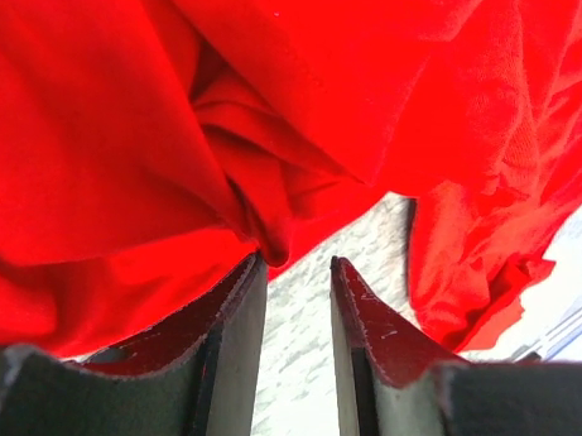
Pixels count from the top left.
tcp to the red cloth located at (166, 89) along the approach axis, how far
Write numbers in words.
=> one inch
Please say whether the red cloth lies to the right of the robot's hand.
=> nope
